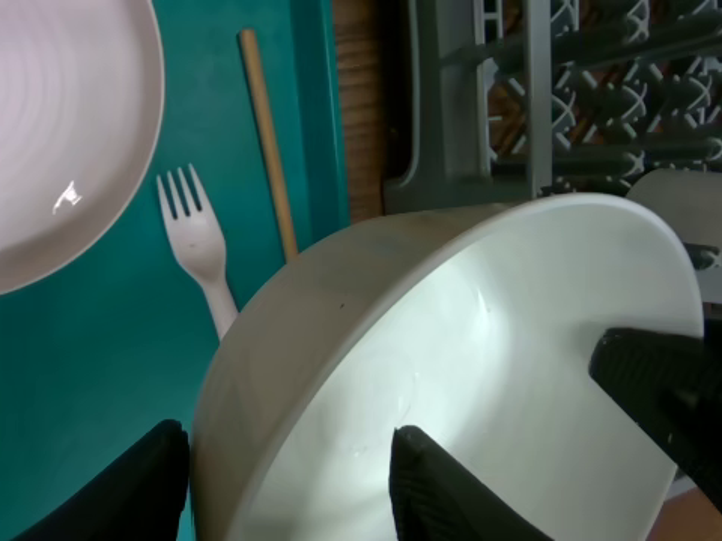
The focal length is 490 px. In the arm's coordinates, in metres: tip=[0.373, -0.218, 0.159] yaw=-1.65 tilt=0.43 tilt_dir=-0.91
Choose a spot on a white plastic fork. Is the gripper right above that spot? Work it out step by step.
White plastic fork: pixel (194, 233)
Spot straight below the gripper: (187, 286)
Error right in the image ≈ 0.003 m
Error up in the image ≈ 0.026 m
Image right, in the arm's axes = (cos(yaw), sin(yaw)) = (cos(-1.65), sin(-1.65)) = (-0.079, -0.997)
Image up, in the arm's axes = (-sin(yaw), cos(yaw)) = (0.997, -0.079)
Move = error right × image right + error up × image up = 0.003 × (-0.079, -0.997) + 0.026 × (0.997, -0.079) = (0.026, -0.005) m
Goal = tip + move = (0.373, -0.218) + (0.026, -0.005) = (0.399, -0.223) m
Distance to move = √(0.026² + (-0.005)²) = 0.026 m
Lined up (within 0.02 m)? 0.026 ≥ 0.02, so no
